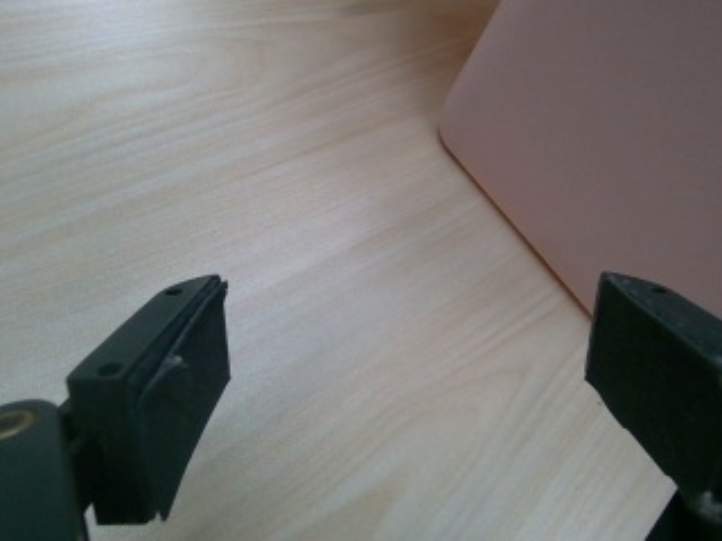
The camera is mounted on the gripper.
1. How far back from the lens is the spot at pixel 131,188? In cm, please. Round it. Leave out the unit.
16
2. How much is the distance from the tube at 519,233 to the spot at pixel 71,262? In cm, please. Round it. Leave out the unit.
Not in frame
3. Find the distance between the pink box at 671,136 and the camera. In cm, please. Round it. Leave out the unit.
15
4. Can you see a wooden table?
Yes
